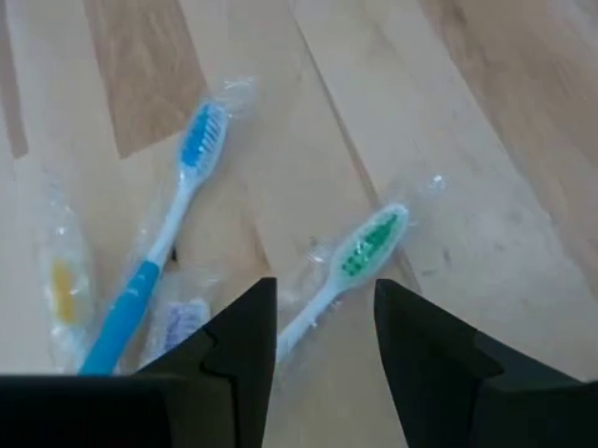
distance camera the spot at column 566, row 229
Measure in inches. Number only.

4.8

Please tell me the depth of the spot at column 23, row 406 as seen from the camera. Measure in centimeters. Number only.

3.4

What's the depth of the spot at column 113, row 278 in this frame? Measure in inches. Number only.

6.0

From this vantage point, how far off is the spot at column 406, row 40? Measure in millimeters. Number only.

150

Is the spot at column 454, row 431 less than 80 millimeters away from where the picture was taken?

Yes

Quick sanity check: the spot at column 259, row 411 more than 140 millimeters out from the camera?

No

